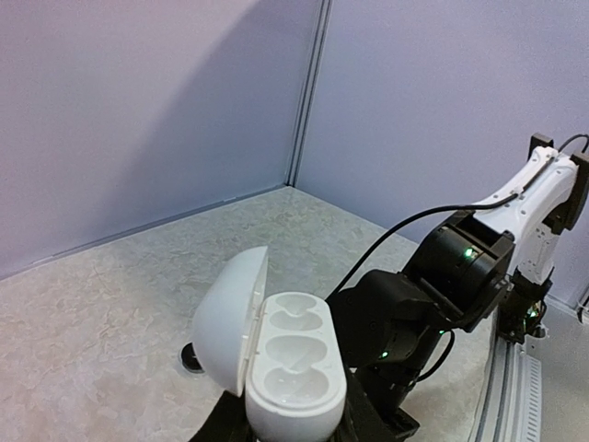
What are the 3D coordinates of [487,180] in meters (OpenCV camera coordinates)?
(0.516, -0.095, 0.715)

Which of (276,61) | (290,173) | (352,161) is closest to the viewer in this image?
(276,61)

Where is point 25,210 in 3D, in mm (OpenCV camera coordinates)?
(-474, -11, 418)

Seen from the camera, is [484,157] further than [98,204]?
Yes

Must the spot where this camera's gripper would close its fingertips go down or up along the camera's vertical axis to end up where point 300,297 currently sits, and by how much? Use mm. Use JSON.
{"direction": "up", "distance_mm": 27}

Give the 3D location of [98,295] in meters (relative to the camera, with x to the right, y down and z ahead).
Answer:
(-0.313, 0.127, 0.433)

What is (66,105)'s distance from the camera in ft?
1.379

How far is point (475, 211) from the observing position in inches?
10.15

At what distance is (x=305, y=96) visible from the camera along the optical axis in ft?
3.157

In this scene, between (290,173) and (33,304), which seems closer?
(33,304)

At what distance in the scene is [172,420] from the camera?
28.8cm

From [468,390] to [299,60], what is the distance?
93.3 cm

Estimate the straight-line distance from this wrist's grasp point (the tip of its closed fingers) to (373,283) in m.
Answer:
0.124

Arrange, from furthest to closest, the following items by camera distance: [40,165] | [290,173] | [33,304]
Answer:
1. [290,173]
2. [40,165]
3. [33,304]

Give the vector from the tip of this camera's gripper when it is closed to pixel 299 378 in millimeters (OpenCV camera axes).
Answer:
(1, -15, -27)

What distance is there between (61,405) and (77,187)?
1.291ft

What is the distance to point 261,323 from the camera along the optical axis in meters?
0.086

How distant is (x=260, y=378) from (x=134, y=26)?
62.0cm

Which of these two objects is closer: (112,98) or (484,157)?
(112,98)

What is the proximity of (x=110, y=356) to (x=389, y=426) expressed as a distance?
0.346 m

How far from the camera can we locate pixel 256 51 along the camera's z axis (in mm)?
727

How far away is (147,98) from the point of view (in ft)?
1.806

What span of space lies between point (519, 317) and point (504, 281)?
0.477 metres

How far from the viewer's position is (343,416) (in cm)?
6.4

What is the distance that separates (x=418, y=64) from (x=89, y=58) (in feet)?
2.569

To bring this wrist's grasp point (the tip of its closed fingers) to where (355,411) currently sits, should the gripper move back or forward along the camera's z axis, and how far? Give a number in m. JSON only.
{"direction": "back", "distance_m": 0.028}

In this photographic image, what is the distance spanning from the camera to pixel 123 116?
0.524 m
